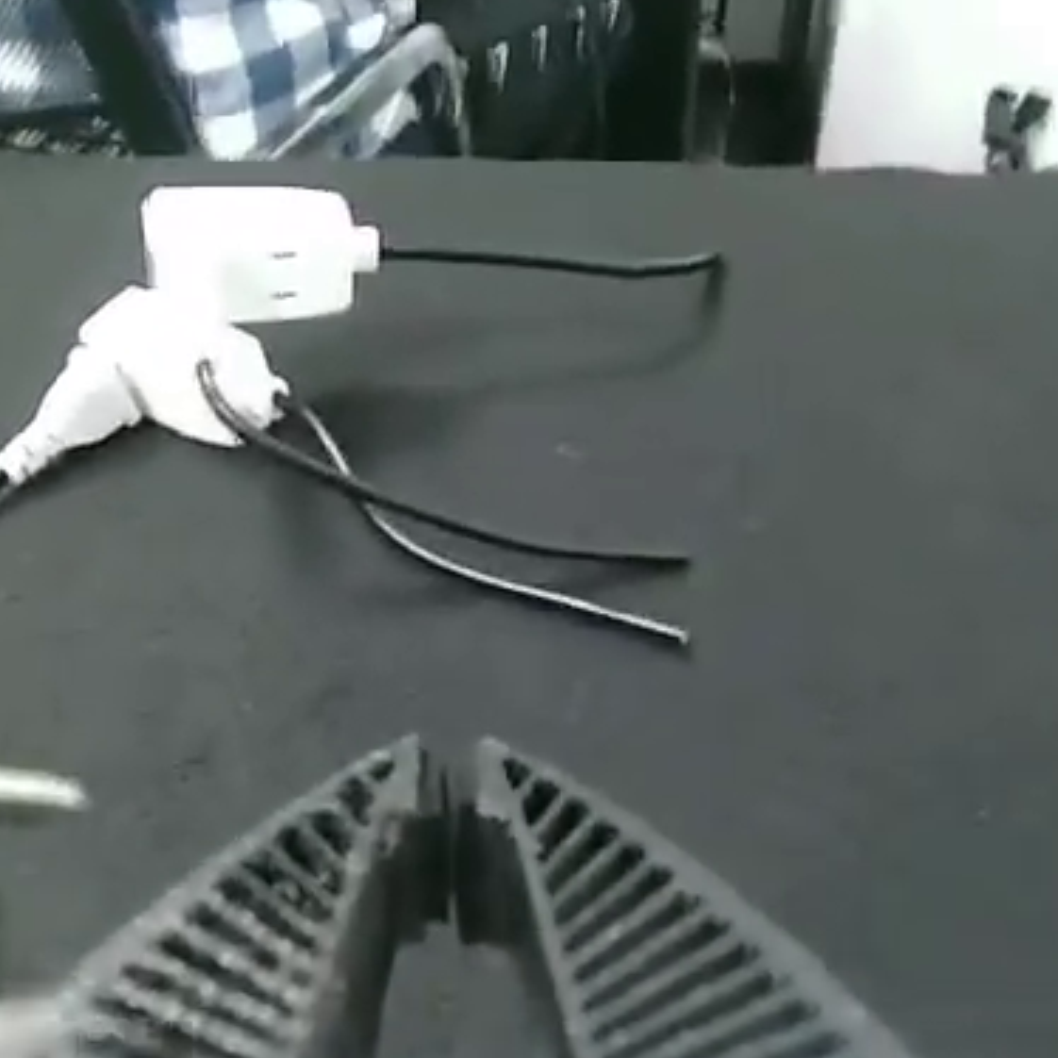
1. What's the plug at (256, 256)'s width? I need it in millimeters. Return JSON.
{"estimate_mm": 33}
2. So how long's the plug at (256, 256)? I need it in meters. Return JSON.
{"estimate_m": 0.058}
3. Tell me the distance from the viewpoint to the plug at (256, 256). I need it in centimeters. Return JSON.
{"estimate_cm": 32.1}
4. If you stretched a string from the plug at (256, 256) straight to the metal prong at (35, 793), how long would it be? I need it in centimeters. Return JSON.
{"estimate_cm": 14.1}
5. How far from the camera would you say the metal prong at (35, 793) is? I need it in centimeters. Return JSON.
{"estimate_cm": 25.7}
